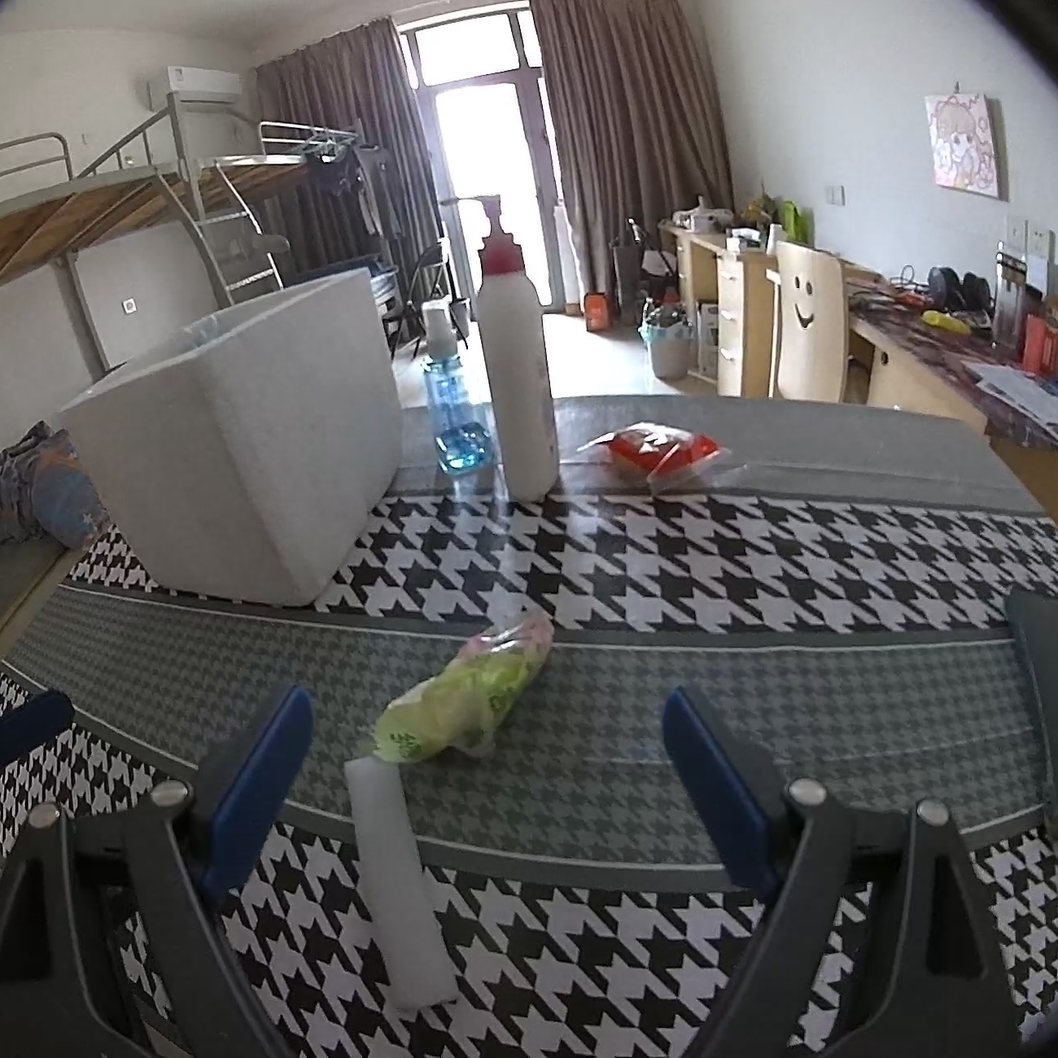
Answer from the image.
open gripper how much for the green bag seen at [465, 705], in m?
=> 0.031 metres
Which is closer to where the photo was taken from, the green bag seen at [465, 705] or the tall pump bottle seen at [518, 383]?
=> the green bag
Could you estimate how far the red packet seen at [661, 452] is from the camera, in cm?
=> 30.7 centimetres
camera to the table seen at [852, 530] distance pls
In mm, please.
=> 253 millimetres
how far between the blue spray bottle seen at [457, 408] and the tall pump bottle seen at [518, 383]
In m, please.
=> 0.076 metres
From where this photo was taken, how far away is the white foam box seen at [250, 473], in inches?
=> 8.8 inches
